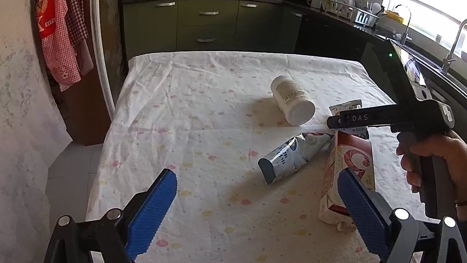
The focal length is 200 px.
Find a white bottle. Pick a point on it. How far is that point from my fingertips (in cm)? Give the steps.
Where the fingertips would meet: at (254, 169), depth ≈ 13.1 cm
White bottle: at (292, 99), depth ≈ 28.0 cm
Forward = object depth − fingertip depth = 28.0 − 13.1 = 14.9 cm
Right of the fingertips ≈ 5.3 cm
Down from the fingertips ≈ -5.9 cm
Distance = √(forward² + right² + down²) = √(14.9² + 5.3² + (-5.9)²) = 16.9 cm
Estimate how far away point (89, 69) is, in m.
0.708
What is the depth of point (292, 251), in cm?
15.2
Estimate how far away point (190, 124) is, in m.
0.263
